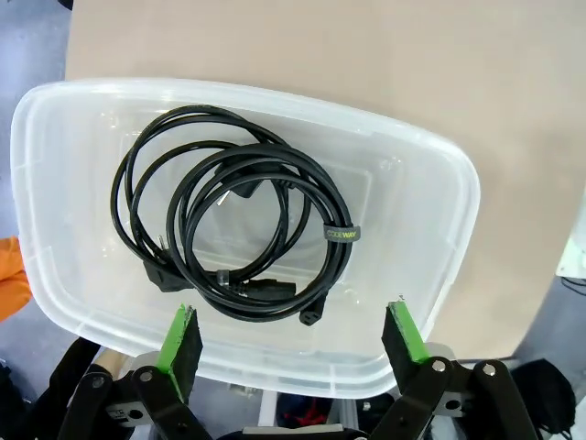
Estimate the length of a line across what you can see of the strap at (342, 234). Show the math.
Real span ≈ 2.9 cm
Endpoints: (324, 234), (360, 234)
Span in pixels = 360 - 324 = 36 px
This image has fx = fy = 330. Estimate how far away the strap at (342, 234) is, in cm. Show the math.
Distance from the camera = focal length * real span / span in pixels = 330 * 2.9 / 36 = 26.6 cm
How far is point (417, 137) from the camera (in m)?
0.168
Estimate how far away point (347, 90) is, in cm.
26.9
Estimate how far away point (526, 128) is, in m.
0.267
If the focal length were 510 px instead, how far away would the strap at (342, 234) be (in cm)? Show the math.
Distance from the camera = focal length * real span / span in pixels = 510 * 2.9 / 36 = 41.1 cm
